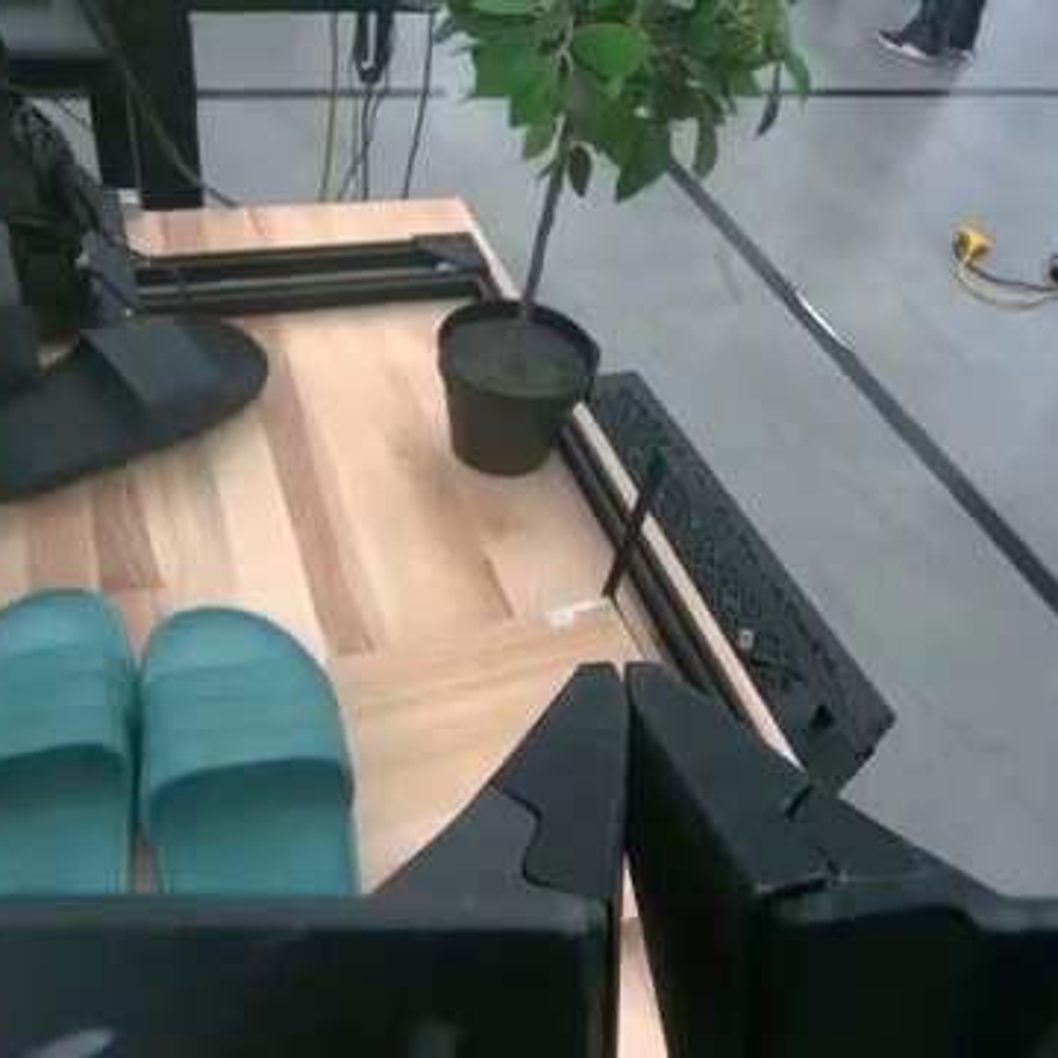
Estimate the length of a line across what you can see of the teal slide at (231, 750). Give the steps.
Physical size ~ 9.5 cm
Edges: (142, 750), (345, 750)
Size in the image = 345 - 142 = 203 px
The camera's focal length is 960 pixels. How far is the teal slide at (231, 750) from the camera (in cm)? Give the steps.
Depth = focal length * physical size / size in the image = 960 * 9.5 / 203 = 44.9 cm
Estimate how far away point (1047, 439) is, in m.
2.448
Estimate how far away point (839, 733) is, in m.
0.989
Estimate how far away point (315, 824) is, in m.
0.452
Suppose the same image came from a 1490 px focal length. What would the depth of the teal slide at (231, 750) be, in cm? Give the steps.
Depth = focal length * physical size / size in the image = 1490 * 9.5 / 203 = 69.7 cm
